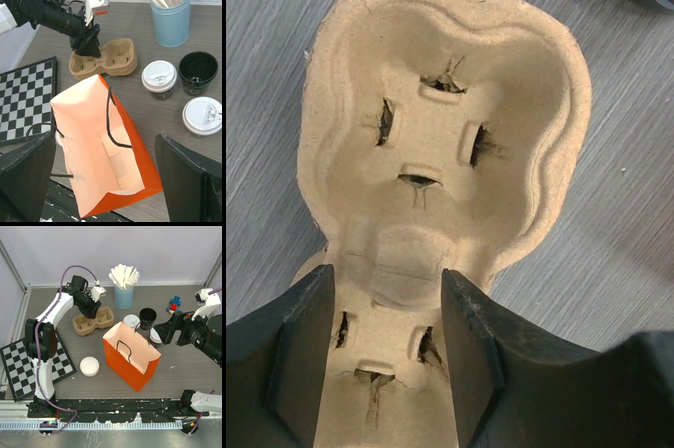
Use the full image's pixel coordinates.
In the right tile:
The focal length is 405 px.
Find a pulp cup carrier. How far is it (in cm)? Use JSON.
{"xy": [436, 121], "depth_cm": 19.2}
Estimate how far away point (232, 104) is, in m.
0.22
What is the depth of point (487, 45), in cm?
15.0
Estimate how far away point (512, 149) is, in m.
0.17
